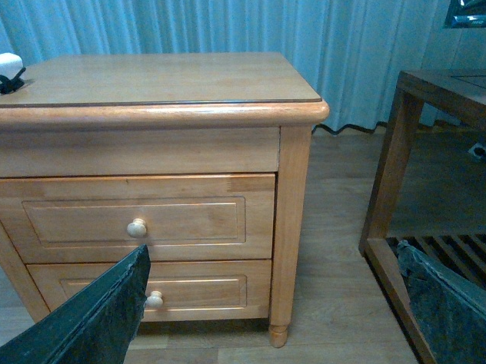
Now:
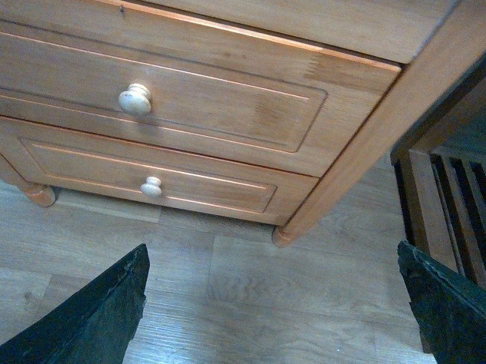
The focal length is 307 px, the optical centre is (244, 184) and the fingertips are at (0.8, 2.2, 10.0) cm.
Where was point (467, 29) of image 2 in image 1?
[293, 149]
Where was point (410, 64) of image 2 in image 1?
[278, 171]
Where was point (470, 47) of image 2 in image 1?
[301, 155]
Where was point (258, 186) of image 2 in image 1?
[233, 279]
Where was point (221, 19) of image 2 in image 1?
[175, 173]
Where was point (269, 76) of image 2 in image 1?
[209, 195]
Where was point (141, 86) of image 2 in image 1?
[139, 219]
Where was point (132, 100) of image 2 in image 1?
[135, 226]
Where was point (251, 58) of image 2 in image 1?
[196, 188]
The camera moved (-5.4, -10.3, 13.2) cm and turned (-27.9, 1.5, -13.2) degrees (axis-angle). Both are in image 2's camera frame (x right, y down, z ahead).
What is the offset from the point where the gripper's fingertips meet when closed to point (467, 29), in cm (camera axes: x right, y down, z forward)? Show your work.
In image 1: (293, 149)
Lens distortion: small
Without the rotation = (293, 149) rotated by (27.9, -1.5, 13.2) degrees = (321, -9)
Shift in x = 321 - 467 = -146 px
Pixels from centre = 321 - 244 = 77 px
Depth = (focal length × move right - pixels from centre × move ahead) / shift = (307 × (-5.4) - 77 × 13.2) / (-146) = (-1657.8 - 1016.4) / (-146) = -2674.2 / (-146) = 18.3 cm
Right of the camera ≈ 13.4 cm
Down from the camera ≈ -9.3 cm
Offset = (right, down, depth) - fingertips = (13.4, -9.3, 18.3) - (0.8, 2.2, 10.0) = (12.6, -11.5, 8.3) cm
If I closed now, would that point be between the fingertips? no
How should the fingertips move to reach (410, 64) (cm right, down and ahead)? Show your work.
In image 1: (278, 171)
Lens distortion: small
Without the rotation = (278, 171) rotated by (27.9, -1.5, 13.2) degrees = (296, 15)
Shift in x = 296 - 410 = -114 px
Pixels from centre = 296 - 244 = 52 px
Depth = (focal length × move right - pixels from centre × move ahead) / shift = (307 × (-5.4) - 52 × 13.2) / (-114) = (-1657.8 - 686.4) / (-114) = -2344.2 / (-114) = 20.6 cm
Right of the camera ≈ 11.3 cm
Down from the camera ≈ -8.2 cm
Offset = (right, down, depth) - fingertips = (11.3, -8.2, 20.6) - (0.8, 2.2, 10.0) = (10.5, -10.4, 10.6) cm
If I closed now, would that point be between the fingertips? no
